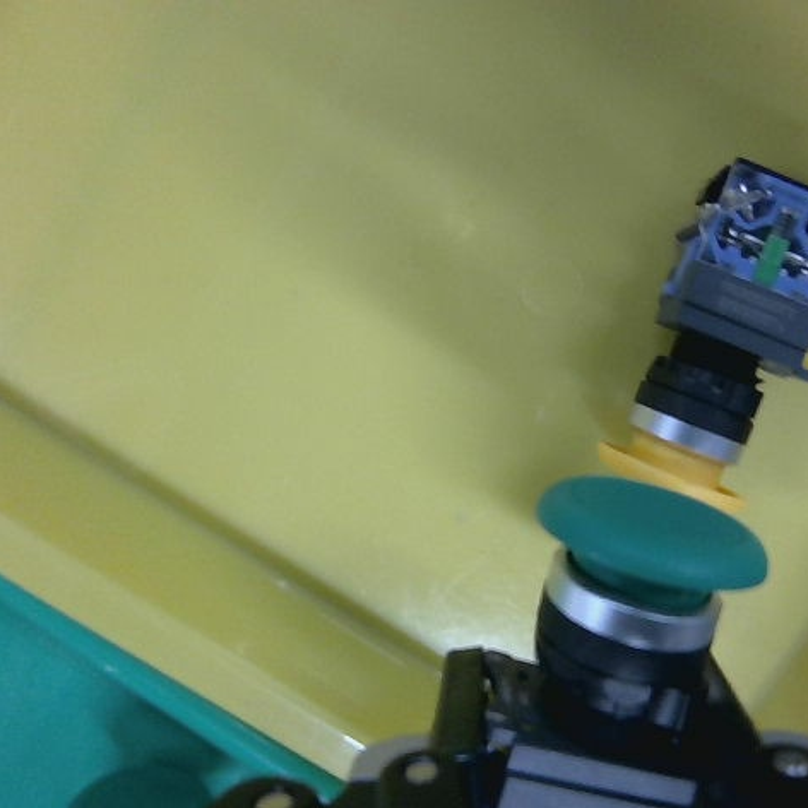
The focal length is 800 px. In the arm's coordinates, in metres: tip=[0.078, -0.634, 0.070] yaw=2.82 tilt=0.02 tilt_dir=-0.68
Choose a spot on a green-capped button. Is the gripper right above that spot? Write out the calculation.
Green-capped button: at (651, 543)
Going straight down, the gripper lands at: (579, 699)
Gap right in the picture ≈ 0.013 m
Gap up in the picture ≈ 0.038 m
Picture right, in the arm's axes = (cos(yaw), sin(yaw)) = (cos(2.82), sin(2.82)) = (-0.949, 0.316)
Picture up, in the arm's axes = (-sin(yaw), cos(yaw)) = (-0.316, -0.949)
Move = gap right × picture right + gap up × picture up = 0.013 × (-0.949, 0.316) + 0.038 × (-0.316, -0.949) = (-0.024, -0.032) m
Target = tip + move = (0.078, -0.634) + (-0.024, -0.032) = (0.054, -0.666) m
Distance to move = √((-0.024)² + (-0.032)²) = 0.040 m
Lined up (within 0.02 m)? 0.040 ≥ 0.02, so no
